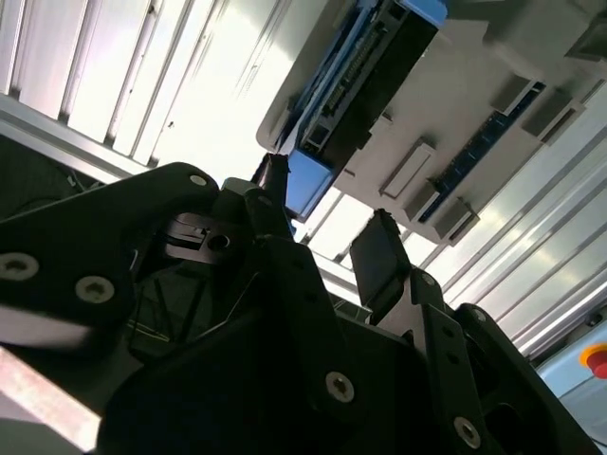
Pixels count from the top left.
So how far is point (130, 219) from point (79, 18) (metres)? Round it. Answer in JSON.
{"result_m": 0.28}
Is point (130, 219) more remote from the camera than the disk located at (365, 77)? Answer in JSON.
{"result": false}
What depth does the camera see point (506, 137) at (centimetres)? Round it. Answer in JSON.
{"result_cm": 31}
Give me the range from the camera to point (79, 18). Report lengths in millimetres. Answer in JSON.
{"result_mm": 278}
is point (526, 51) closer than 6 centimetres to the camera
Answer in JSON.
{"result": false}
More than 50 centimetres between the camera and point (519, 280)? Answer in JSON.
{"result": false}
